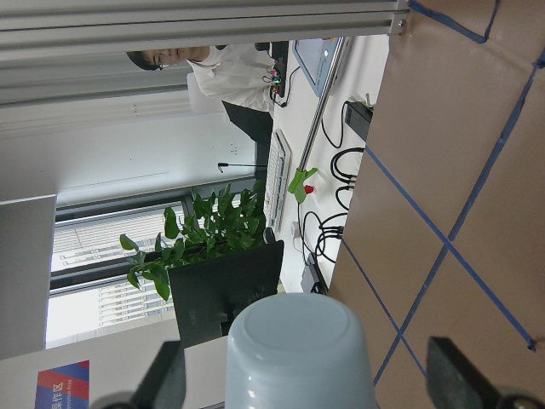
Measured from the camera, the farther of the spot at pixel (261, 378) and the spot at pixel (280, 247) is the spot at pixel (280, 247).
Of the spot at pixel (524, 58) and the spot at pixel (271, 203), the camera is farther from the spot at pixel (271, 203).
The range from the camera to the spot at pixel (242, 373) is 6.1 in.
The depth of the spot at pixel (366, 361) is 6.4 in.
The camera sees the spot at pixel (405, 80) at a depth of 22.2 in.
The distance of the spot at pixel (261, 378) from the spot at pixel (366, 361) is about 1.8 in.
